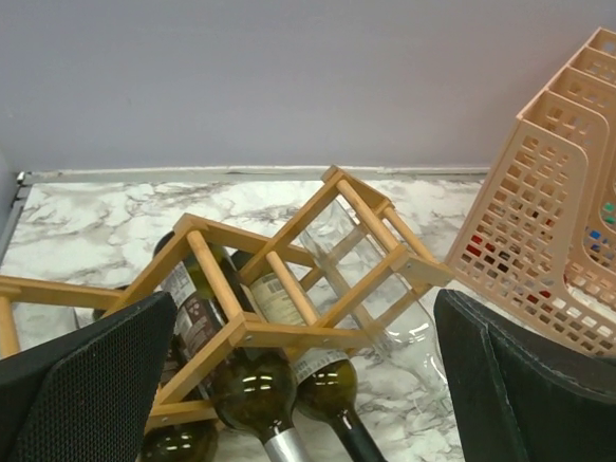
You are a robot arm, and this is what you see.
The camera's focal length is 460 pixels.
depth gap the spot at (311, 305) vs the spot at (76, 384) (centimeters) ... 36
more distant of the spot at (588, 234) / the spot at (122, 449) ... spot at (588, 234)
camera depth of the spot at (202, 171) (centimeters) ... 79
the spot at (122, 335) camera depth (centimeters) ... 11
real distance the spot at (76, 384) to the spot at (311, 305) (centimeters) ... 37
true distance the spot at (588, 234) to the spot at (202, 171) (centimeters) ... 62
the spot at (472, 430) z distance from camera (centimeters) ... 11
